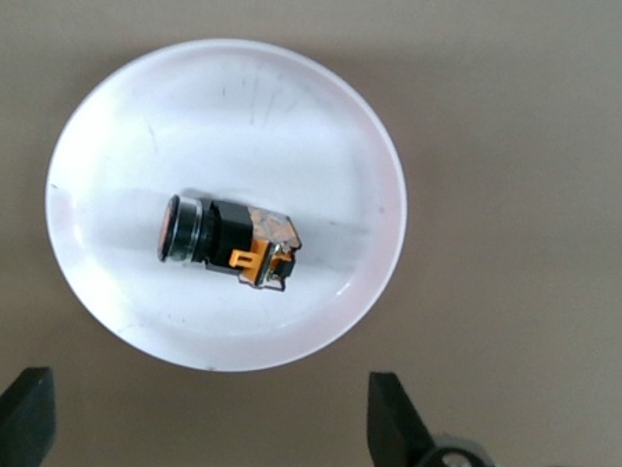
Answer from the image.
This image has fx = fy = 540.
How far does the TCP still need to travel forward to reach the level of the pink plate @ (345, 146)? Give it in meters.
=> 0.122 meters
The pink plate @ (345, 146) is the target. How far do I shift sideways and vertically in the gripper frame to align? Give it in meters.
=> right: 0.061 meters, up: 0.069 meters
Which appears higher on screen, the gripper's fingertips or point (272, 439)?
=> the gripper's fingertips
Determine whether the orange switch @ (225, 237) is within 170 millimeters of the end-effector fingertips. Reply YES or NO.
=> YES
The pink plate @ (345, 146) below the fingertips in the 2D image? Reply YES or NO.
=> NO
